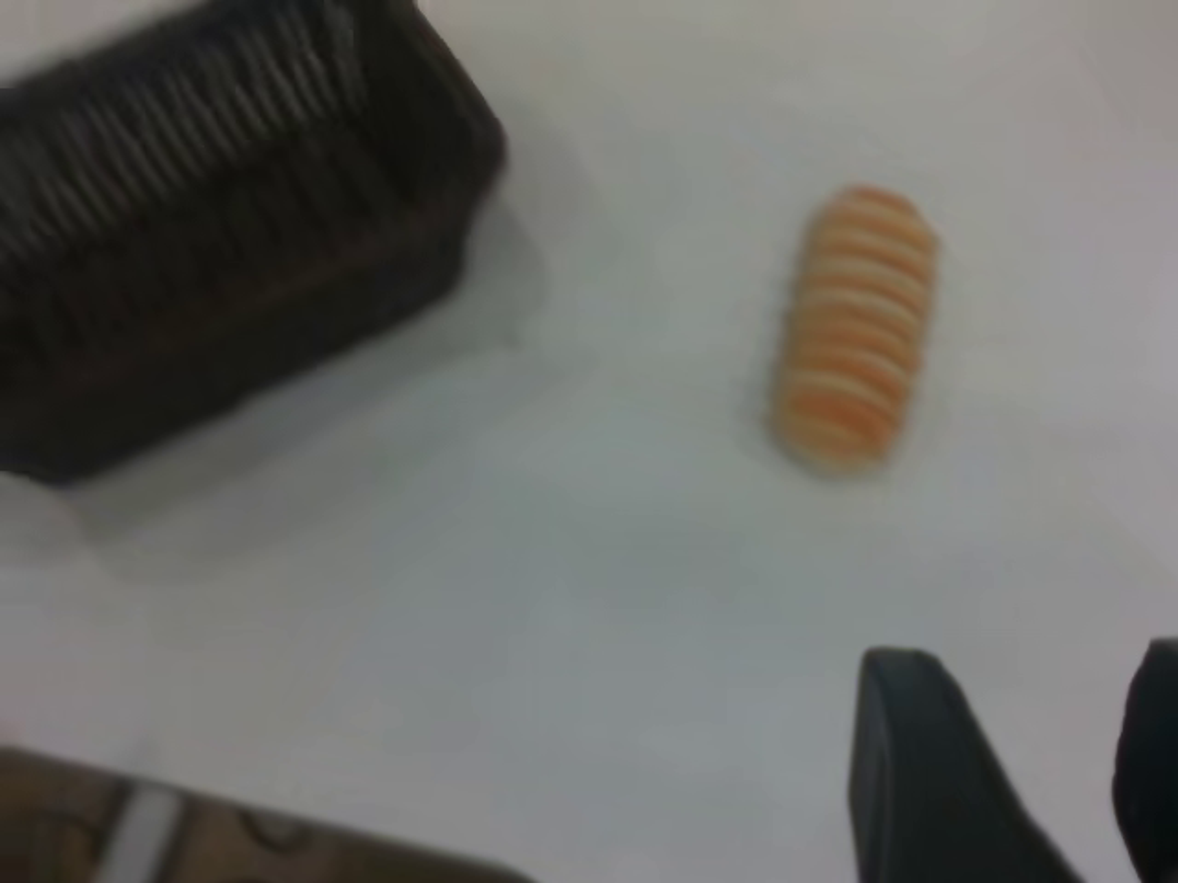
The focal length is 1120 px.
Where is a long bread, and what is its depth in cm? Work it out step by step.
Location: (853, 328)
Opposite edges: (784, 317), (925, 343)
Size in the image = √((925 − 784)² + (343 − 317)²) = 143 px
Physical size ≈ 6.2 cm
Depth = focal length × physical size / size in the image = 1120 × 6.2 / 143 = 48.6 cm
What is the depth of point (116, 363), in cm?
44.2
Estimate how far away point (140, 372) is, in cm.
45.6
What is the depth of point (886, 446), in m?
0.47
